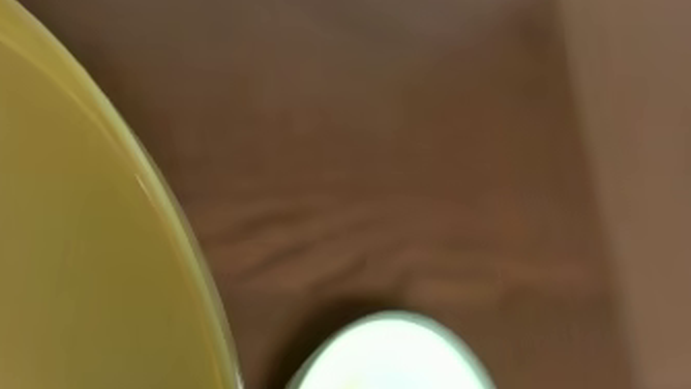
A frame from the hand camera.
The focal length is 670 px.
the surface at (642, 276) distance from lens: 64.4 centimeters
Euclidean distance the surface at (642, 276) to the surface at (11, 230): 61.8 centimeters
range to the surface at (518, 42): 66.0 centimeters
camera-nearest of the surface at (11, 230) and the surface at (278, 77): the surface at (11, 230)
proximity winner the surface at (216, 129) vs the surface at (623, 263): the surface at (216, 129)
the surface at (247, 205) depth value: 38.0 centimeters
